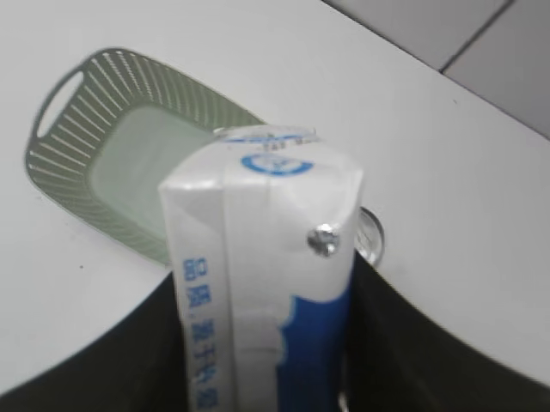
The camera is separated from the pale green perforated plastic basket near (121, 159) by 45.2 cm.
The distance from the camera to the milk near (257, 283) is 7.8 cm.
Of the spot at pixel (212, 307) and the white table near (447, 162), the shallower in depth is the spot at pixel (212, 307).
